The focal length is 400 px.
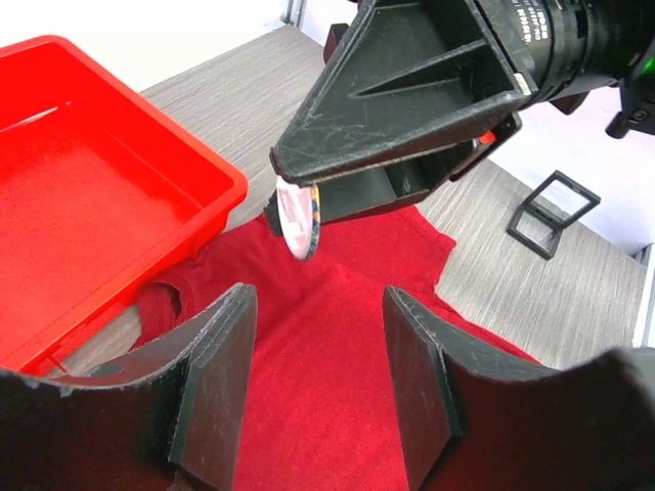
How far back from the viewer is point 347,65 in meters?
0.134

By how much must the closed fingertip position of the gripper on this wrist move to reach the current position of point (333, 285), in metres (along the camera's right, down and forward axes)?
(0.008, 0.023, 0.285)

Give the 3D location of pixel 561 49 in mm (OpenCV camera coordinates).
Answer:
(101, -86, 172)

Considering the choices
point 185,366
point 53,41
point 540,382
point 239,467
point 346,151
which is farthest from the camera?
point 53,41

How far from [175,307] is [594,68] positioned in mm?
349

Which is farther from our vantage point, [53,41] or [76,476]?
[53,41]

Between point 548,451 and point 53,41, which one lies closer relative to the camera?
point 548,451

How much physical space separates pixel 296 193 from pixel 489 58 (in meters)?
0.078

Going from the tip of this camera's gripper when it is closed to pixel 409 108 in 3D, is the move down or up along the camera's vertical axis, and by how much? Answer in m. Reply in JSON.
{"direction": "up", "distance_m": 0.065}

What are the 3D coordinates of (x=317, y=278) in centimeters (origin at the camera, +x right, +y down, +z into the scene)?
(-1.2, 3.3, 43.5)

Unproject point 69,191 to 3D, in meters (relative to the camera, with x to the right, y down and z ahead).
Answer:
(-0.274, -0.059, 0.421)

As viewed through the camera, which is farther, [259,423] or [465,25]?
[259,423]

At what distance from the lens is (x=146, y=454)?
2.41 inches

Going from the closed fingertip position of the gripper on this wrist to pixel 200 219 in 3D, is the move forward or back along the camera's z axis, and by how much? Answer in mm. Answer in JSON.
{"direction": "forward", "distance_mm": 206}

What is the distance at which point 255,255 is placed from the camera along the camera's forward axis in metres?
0.435

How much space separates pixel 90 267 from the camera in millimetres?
384

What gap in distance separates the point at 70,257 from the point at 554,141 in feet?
2.141

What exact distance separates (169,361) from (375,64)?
0.371 feet

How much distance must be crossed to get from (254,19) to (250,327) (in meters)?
0.699

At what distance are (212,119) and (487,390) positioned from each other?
0.544 m

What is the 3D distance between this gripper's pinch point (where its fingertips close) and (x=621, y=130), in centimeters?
18.0

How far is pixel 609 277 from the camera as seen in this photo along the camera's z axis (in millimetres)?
560

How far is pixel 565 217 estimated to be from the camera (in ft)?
1.989

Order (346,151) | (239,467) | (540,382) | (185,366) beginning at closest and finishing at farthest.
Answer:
(540,382) → (185,366) → (346,151) → (239,467)

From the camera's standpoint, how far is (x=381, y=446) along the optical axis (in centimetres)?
36.1

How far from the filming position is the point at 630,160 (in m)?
0.566

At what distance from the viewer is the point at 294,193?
0.454ft
